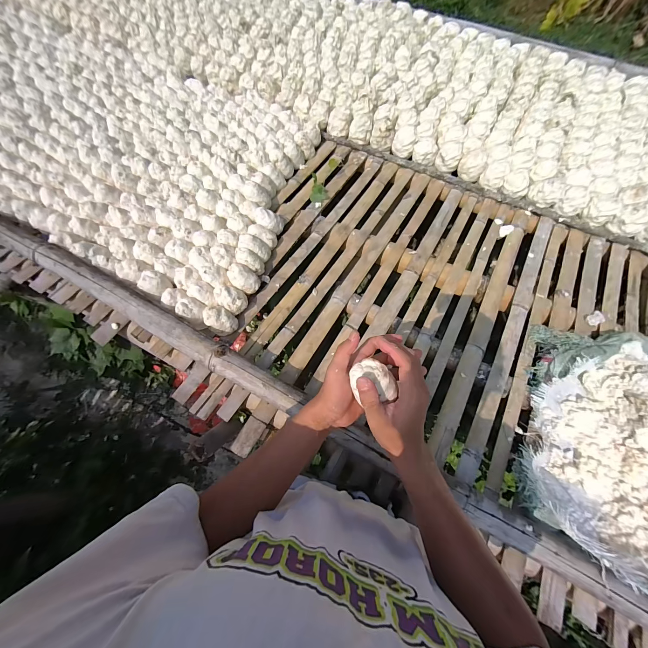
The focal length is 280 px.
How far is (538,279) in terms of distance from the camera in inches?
32.84

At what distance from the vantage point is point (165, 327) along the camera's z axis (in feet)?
2.024

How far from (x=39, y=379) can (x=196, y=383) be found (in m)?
1.278

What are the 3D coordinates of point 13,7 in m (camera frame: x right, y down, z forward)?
(-1.342, -1.368, 1.207)

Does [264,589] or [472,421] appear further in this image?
[472,421]

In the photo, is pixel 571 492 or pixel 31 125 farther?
pixel 31 125

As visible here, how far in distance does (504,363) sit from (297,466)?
1.930 ft

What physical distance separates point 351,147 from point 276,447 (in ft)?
3.653

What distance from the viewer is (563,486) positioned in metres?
0.565

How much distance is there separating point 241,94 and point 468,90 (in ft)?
2.933

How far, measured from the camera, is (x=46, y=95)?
979 mm

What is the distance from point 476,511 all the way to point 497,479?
0.460 feet

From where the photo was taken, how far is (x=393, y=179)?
102.0 centimetres

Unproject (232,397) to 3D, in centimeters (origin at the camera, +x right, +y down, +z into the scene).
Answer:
(-20.9, 16.8, 64.0)

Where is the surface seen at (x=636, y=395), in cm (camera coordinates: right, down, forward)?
(67.7, 15.5, 60.6)

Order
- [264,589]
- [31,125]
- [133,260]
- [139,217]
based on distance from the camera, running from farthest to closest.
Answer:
[31,125] > [139,217] > [133,260] > [264,589]

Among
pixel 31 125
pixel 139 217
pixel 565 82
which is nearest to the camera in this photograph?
pixel 139 217

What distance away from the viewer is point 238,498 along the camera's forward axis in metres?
0.343

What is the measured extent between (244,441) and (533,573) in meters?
0.608

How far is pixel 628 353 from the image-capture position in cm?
66.2

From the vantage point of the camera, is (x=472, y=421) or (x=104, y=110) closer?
(x=472, y=421)

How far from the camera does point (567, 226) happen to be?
36.76 inches

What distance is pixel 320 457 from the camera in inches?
23.51
